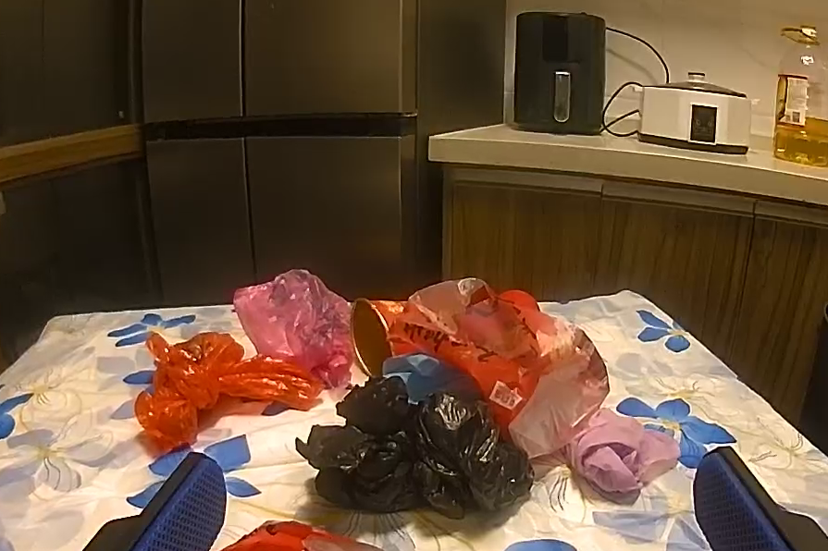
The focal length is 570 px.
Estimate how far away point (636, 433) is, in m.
0.358
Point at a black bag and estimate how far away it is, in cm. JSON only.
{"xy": [419, 458], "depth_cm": 31.7}
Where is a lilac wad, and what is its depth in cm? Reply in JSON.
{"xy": [618, 456], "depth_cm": 35.2}
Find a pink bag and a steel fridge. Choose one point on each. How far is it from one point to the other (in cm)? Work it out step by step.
Pink bag: at (294, 322), depth ≈ 46.2 cm
Steel fridge: at (313, 21), depth ≈ 95.9 cm
Difference in the image plane ≈ 55.8 cm
Depth difference = 95.9 - 46.2 = 49.7 cm
Total distance = √(difference in the image plane² + depth difference²) = √(55.8² + 49.7²) = 74.7 cm
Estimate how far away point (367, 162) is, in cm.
102.6
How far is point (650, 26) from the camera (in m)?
1.360
